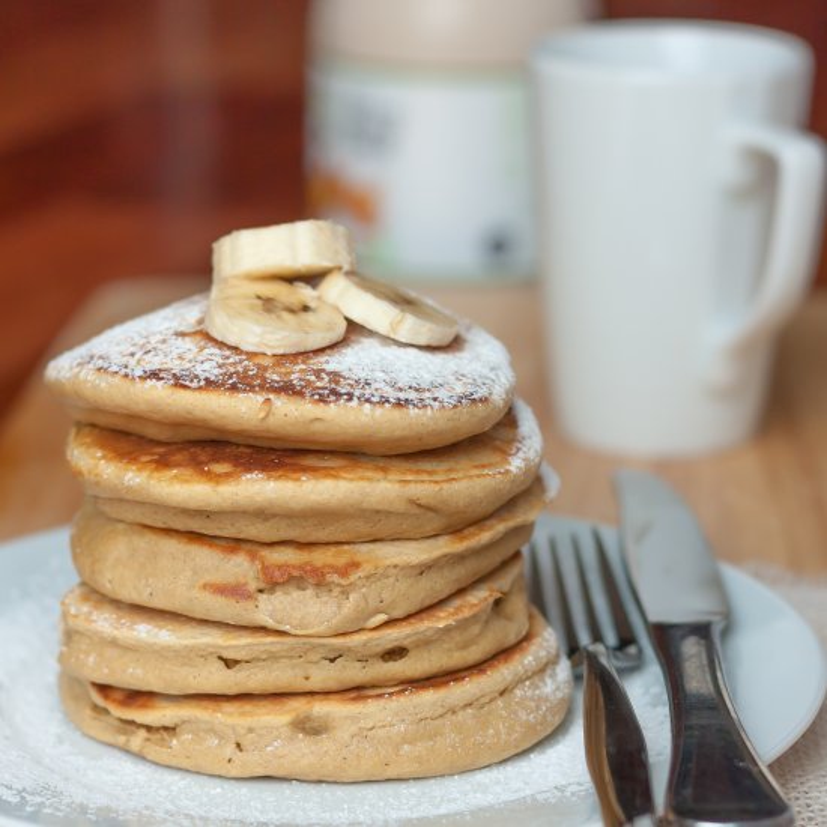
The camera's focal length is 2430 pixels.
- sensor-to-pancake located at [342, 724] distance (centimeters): 51.2
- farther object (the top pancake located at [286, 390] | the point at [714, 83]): point at [714, 83]
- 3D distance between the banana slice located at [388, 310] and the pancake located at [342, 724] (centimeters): 9.1
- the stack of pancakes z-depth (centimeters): 51.2
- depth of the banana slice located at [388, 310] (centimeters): 53.3
